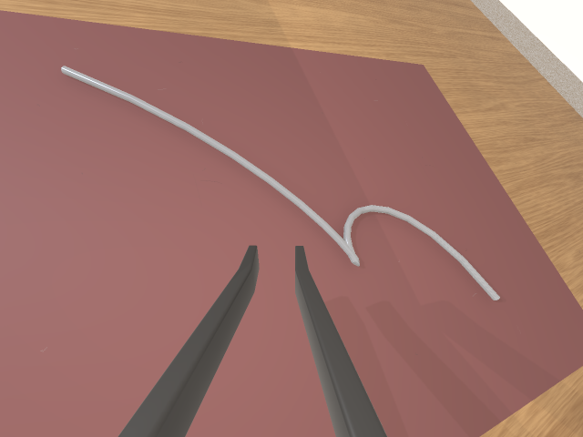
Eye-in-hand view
Judging from the image, how far is the spot at 502,206 from the spot at 563,352?
A) 16.0 centimetres
B) 7.4 centimetres
A) 16.0 centimetres
Judging from the image, how far is the spot at 186,199 from the spot at 206,170?
A) 3.2 centimetres
B) 1.5 centimetres
A) 3.2 centimetres
Judging from the image, how far is the spot at 186,126 from the spot at 397,320?
A) 24.8 centimetres
B) 11.6 centimetres
A) 24.8 centimetres
What's the camera's distance to the spot at 206,170?
A) 6.8 centimetres
B) 11.6 centimetres
C) 19.8 centimetres
D) 33.7 centimetres
C) 19.8 centimetres
how far away is the spot at 186,126 from the camera in this shot
A) 41.9 centimetres
B) 177.6 centimetres
C) 86.3 centimetres
D) 20.4 centimetres
D) 20.4 centimetres
Compared with the spot at 186,199, is the spot at 105,29 farther from the camera?
A) No
B) Yes
B) Yes
Next: depth of the spot at 502,206 minus depth of the spot at 563,352.
A) 11.6 centimetres
B) 3.8 centimetres
C) 6.6 centimetres
C) 6.6 centimetres
The spot at 397,320 is less than 10 centimetres from camera, true?
A) Yes
B) No
B) No
